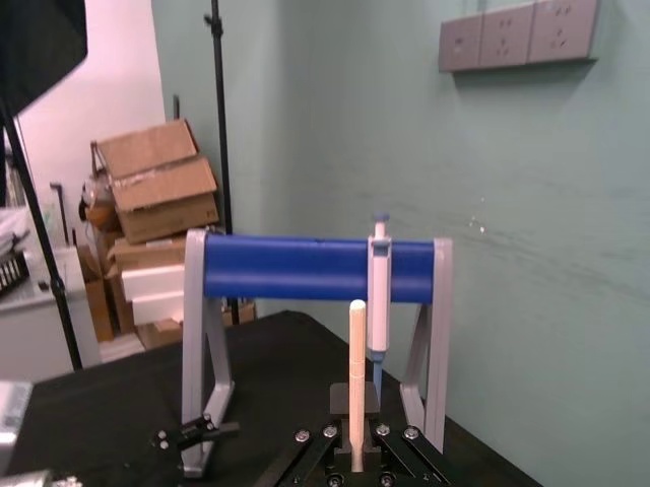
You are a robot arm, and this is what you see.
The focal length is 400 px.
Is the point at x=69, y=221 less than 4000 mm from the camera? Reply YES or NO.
YES
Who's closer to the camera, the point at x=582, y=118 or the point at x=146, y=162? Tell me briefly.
The point at x=582, y=118 is closer.
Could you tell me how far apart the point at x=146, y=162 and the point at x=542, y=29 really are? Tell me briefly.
I'd say 1467 mm.
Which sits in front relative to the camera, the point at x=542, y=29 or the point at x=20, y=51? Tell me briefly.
Going with the point at x=542, y=29.
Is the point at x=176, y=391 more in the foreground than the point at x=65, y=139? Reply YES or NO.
YES
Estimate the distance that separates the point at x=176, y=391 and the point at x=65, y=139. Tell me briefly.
About 2126 mm, straight-line.
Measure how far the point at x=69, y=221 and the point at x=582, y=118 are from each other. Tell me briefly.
I'd say 2493 mm.
